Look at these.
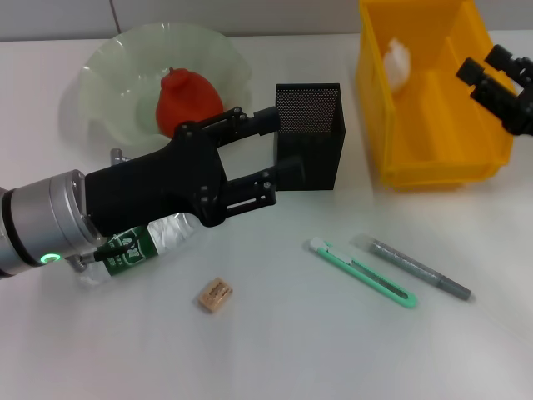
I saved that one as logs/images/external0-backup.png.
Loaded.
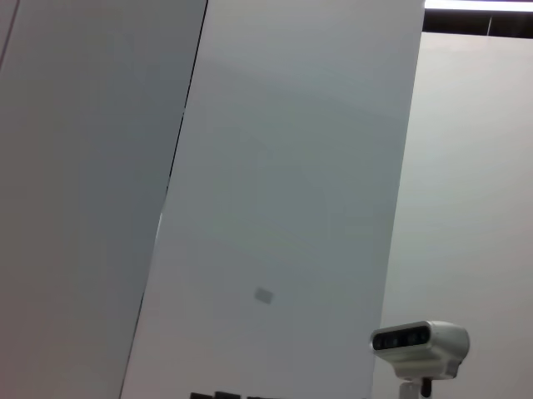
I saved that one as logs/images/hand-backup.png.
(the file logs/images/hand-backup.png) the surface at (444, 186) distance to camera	1.75 m
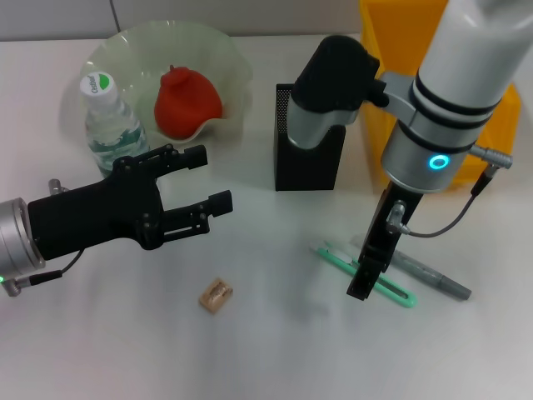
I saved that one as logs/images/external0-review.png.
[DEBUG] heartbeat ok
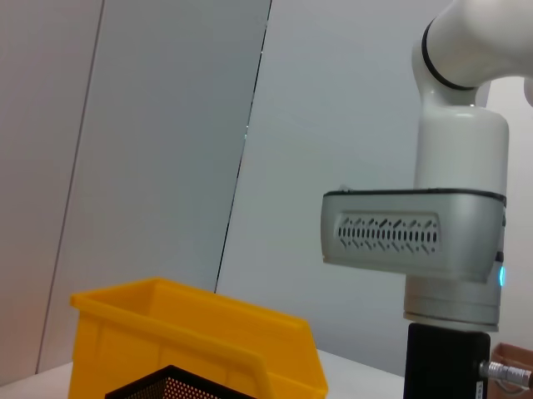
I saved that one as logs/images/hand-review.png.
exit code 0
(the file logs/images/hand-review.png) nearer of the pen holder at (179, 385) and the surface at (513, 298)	the pen holder at (179, 385)
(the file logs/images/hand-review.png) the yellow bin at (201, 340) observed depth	0.41 m
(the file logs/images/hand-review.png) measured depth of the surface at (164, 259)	0.75 m
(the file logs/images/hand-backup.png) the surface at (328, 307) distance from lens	0.86 m
